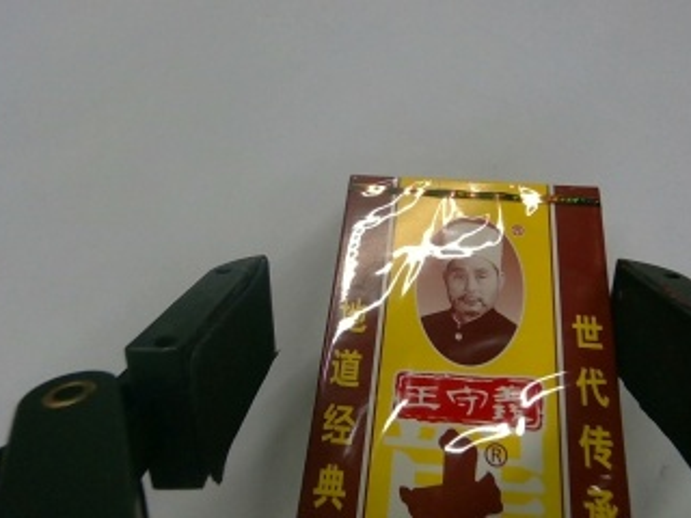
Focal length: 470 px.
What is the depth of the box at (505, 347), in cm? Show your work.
Actual size ~ 5.6 cm
Edges: (324, 347), (612, 347)
Size in the image = 612 - 324 = 288 px
Depth = focal length * actual size / size in the image = 470 * 5.6 / 288 = 9.1 cm
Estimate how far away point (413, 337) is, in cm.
9.5
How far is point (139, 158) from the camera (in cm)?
14.8
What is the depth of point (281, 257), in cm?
13.1
